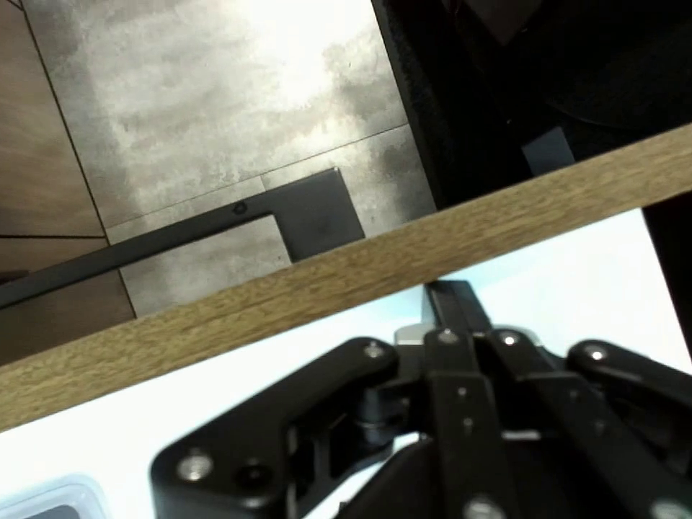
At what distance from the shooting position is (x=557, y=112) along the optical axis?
0.926 meters

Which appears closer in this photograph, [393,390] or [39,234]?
[393,390]

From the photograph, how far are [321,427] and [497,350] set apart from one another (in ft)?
0.151

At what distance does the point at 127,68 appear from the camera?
3.153 ft

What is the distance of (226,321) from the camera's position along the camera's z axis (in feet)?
0.515

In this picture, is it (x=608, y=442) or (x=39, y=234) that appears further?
(x=39, y=234)

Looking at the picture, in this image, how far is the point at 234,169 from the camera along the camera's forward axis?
0.969 m

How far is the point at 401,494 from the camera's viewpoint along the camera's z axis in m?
0.082

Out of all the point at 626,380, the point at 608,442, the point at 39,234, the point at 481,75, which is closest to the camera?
the point at 608,442

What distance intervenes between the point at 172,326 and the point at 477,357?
0.290 feet

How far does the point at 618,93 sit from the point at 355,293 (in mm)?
945

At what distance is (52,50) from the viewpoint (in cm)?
95.9

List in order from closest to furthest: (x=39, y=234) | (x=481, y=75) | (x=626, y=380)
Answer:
1. (x=626, y=380)
2. (x=39, y=234)
3. (x=481, y=75)

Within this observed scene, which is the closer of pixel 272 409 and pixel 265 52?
pixel 272 409

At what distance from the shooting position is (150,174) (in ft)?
3.179

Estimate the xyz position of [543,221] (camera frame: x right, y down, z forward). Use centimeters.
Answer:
(5.8, -1.1, 15.6)

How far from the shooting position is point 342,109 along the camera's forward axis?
964 mm

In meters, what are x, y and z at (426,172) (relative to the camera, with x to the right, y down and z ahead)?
(0.147, -0.159, 0.964)

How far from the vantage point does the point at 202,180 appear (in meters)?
0.970

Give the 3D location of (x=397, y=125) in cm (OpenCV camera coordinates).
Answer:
(9.4, -24.5, 96.4)

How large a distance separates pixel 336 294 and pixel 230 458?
7.5cm

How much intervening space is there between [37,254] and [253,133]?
0.431 metres
